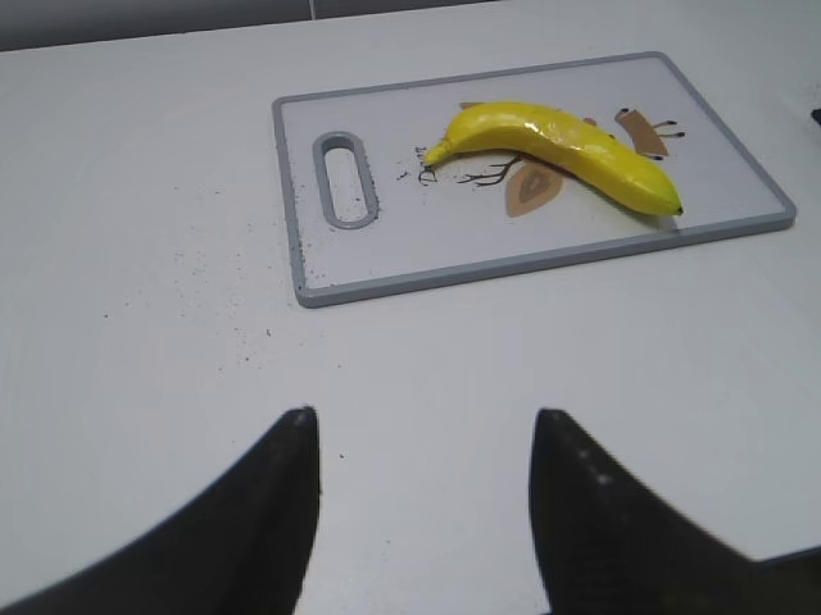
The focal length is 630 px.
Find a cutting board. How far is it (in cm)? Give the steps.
Location: (380, 227)
Edge pixels: (285, 204), (732, 133)
Apparent span = √((732 − 285)² + (204 − 133)²) = 453 px
True span ≈ 36.3 cm
Distance = focal length × true span / apparent span = 630 × 36.3 / 453 = 50.5 cm
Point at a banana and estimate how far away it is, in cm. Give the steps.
Location: (545, 133)
Edge pixels: (448, 128), (668, 176)
Apparent span = √((668 − 448)² + (176 − 128)²) = 225 px
True span ≈ 16.4 cm
Distance = focal length × true span / apparent span = 630 × 16.4 / 225 = 45.9 cm
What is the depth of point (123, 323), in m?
0.420
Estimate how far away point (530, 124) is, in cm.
47.9
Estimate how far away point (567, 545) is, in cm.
9.7
